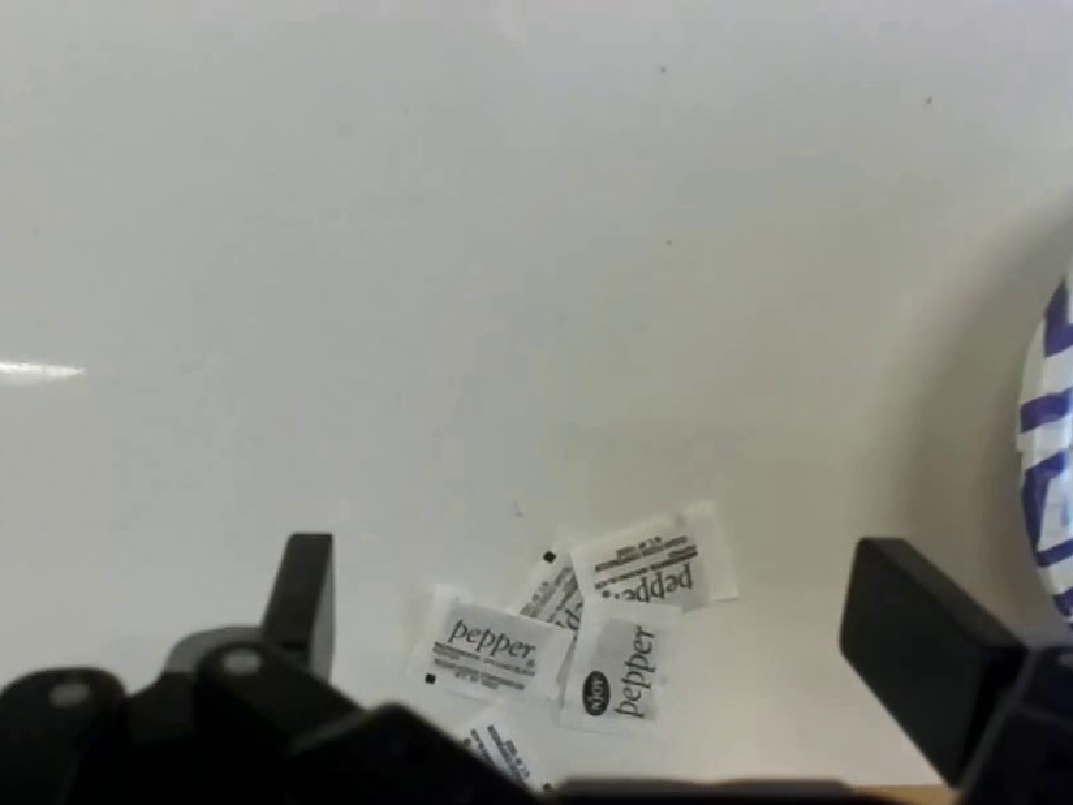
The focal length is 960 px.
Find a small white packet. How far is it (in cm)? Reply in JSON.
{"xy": [629, 629], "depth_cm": 24.5}
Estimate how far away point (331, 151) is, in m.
0.22
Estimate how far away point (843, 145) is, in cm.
22.5
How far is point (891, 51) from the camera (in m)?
0.22
